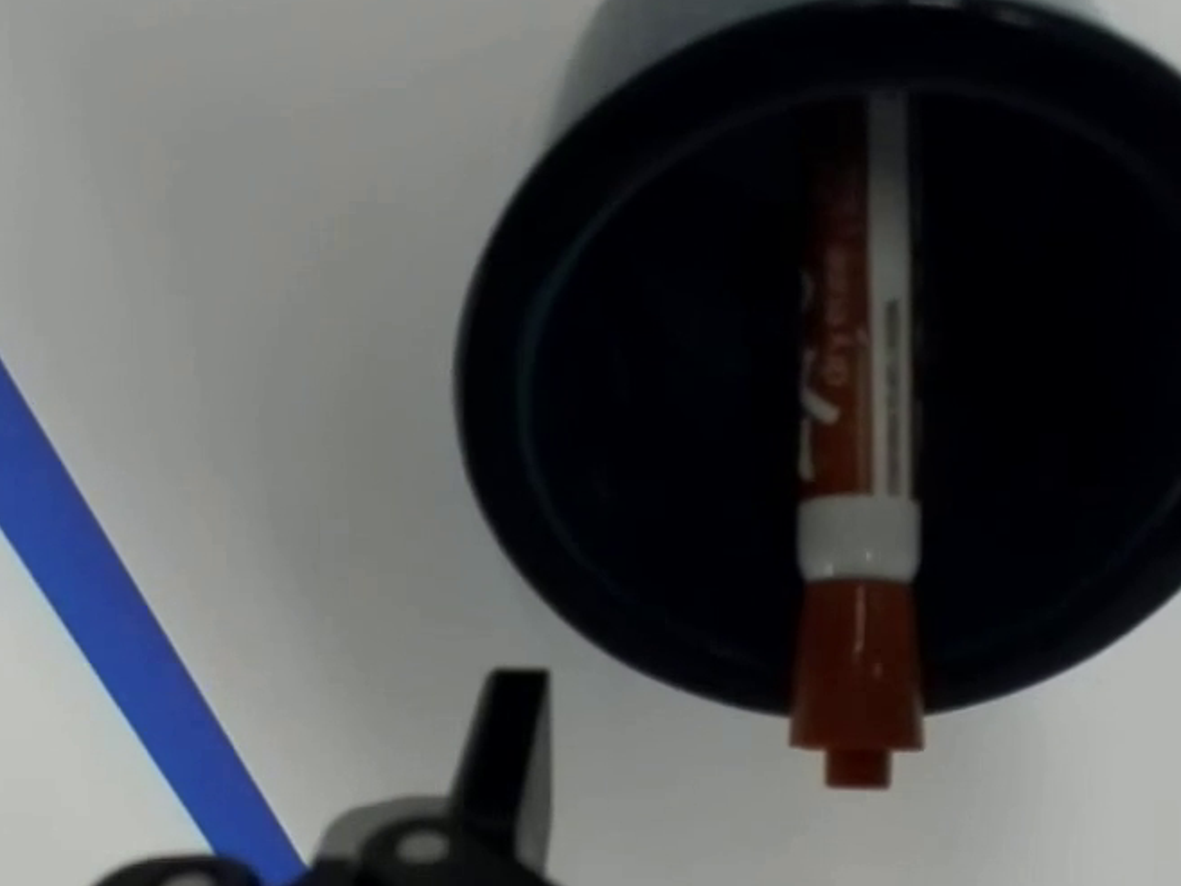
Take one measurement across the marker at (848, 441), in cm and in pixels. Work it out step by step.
Real size: about 1.5 cm
Edge pixels: (800, 441), (915, 441)
Apparent size = 915 - 800 = 115 px
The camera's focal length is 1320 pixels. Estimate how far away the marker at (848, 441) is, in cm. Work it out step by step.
Distance from the camera = focal length * real size / apparent size = 1320 * 1.5 / 115 = 17.2 cm
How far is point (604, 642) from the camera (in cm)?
18.7
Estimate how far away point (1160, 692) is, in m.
0.306
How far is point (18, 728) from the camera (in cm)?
33.9
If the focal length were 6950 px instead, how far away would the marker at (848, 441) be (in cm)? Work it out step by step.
Distance from the camera = focal length * real size / apparent size = 6950 * 1.5 / 115 = 90.7 cm
